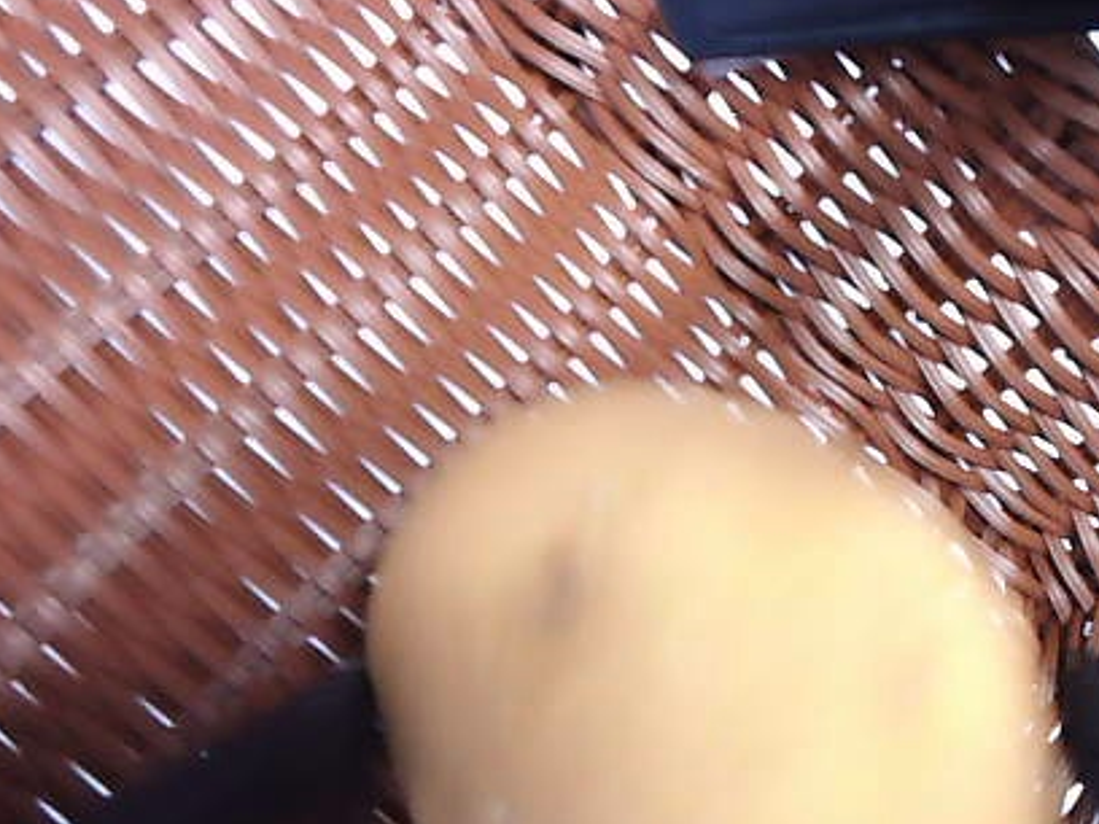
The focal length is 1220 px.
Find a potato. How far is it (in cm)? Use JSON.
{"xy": [707, 717], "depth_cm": 10.6}
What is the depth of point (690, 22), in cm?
16.2
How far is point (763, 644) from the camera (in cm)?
10.8
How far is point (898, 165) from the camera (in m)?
0.174
